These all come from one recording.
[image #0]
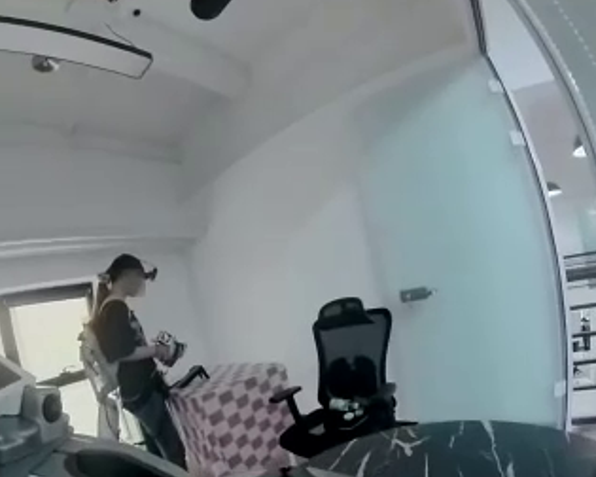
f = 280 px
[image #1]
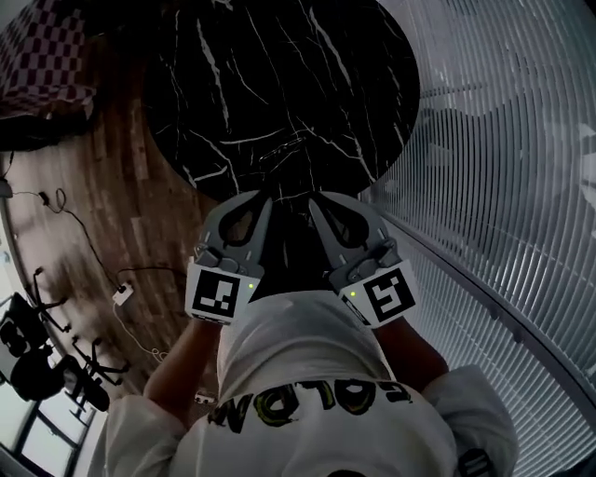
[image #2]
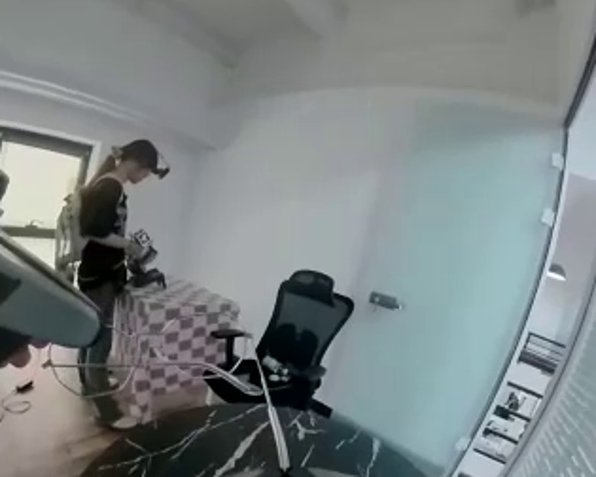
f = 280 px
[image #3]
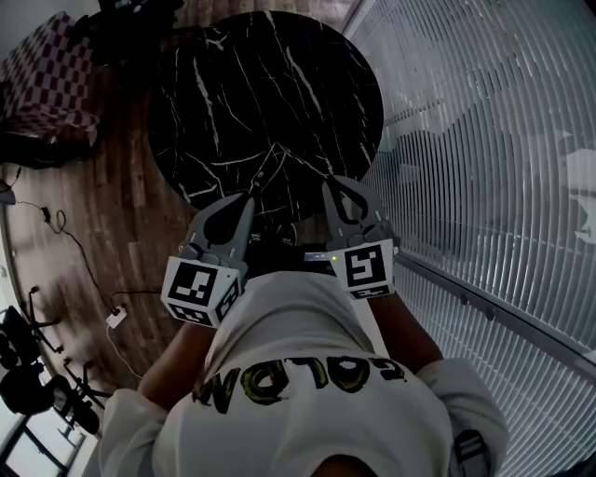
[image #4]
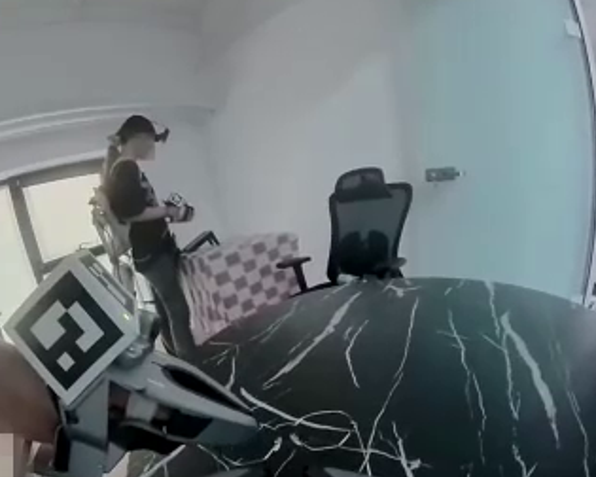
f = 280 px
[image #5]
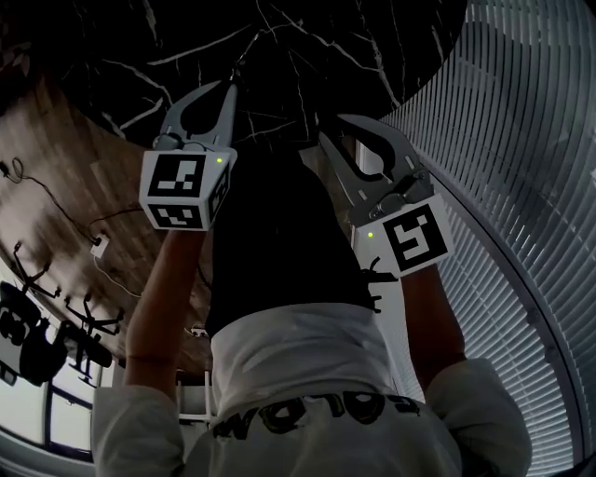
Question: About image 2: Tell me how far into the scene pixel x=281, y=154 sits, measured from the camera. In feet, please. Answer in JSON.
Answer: {"answer_ft": 8.1}

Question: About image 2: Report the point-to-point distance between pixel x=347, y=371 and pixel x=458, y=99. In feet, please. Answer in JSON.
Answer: {"answer_ft": 6.7}

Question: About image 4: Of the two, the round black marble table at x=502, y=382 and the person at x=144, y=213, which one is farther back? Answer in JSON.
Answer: {"answer": "person"}

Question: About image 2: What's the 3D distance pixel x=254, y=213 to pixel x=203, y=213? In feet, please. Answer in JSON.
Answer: {"answer_ft": 2.2}

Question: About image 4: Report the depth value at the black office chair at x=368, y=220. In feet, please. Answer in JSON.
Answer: {"answer_ft": 5.6}

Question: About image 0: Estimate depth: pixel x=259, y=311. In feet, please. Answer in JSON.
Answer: {"answer_ft": 7.9}

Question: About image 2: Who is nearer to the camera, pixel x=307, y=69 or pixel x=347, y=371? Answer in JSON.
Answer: {"answer": "pixel x=347, y=371"}

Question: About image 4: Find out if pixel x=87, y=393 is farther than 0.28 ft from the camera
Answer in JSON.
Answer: {"answer": true}

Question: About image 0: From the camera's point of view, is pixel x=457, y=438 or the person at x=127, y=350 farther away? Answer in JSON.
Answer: {"answer": "person at x=127, y=350"}

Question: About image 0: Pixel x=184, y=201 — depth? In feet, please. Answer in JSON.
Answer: {"answer_ft": 10.0}

